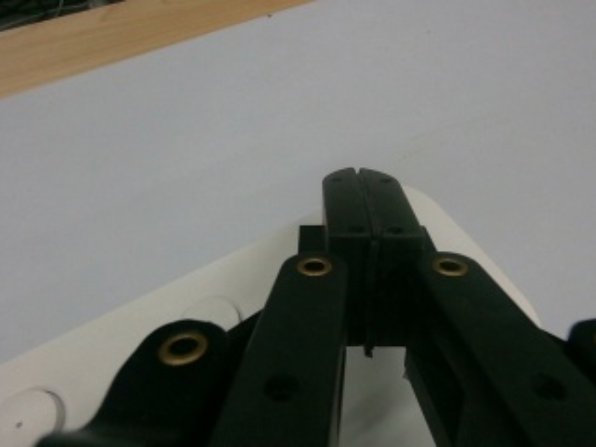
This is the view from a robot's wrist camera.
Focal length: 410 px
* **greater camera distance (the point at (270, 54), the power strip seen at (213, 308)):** the point at (270, 54)
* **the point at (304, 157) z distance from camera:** 18 cm
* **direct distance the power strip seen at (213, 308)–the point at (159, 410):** 5 cm
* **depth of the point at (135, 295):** 14 cm
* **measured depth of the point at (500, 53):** 22 cm
